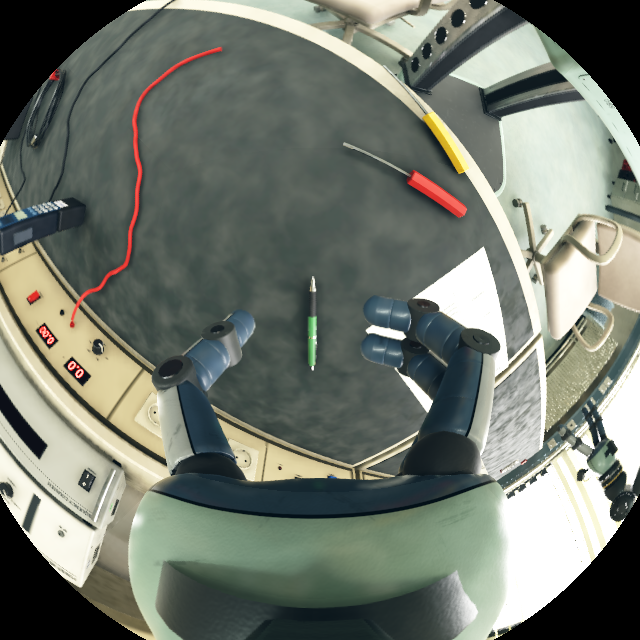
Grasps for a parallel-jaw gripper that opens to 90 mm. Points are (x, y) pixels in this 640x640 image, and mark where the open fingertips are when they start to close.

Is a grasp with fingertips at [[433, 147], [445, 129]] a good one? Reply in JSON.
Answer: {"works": true}

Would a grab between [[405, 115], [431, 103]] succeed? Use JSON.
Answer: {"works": true}

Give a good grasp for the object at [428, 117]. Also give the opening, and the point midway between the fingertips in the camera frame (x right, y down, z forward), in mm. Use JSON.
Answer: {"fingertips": [[415, 136], [448, 121]], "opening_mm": 59, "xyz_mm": [130, -222, 160]}

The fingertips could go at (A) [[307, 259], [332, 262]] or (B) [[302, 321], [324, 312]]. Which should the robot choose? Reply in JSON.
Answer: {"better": "B", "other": "misses"}

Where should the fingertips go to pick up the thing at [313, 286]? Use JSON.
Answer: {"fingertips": [[300, 329], [322, 330]]}

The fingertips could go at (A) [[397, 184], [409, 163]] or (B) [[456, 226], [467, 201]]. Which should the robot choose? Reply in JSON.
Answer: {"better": "A", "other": "off_balance"}

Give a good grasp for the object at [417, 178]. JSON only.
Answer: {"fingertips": [[401, 191], [414, 163]]}

